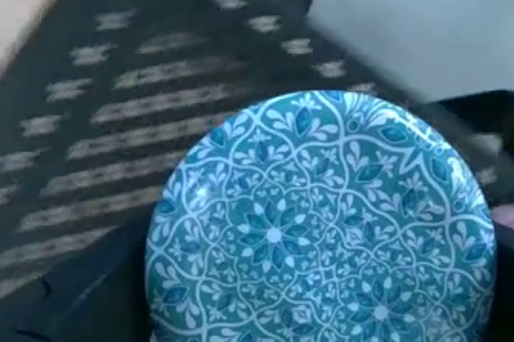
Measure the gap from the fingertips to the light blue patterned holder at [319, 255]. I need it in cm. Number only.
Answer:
2.5
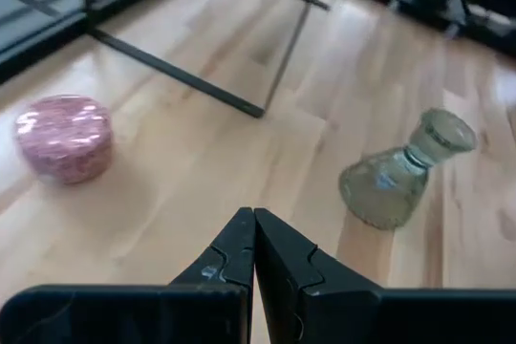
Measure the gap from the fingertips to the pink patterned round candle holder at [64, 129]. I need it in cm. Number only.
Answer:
16.5
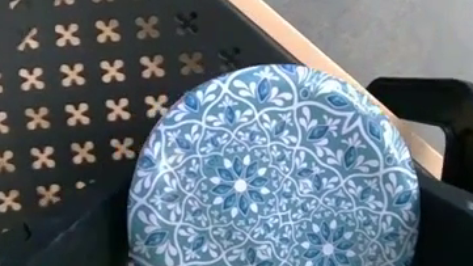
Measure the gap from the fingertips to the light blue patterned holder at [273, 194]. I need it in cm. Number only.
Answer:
2.3
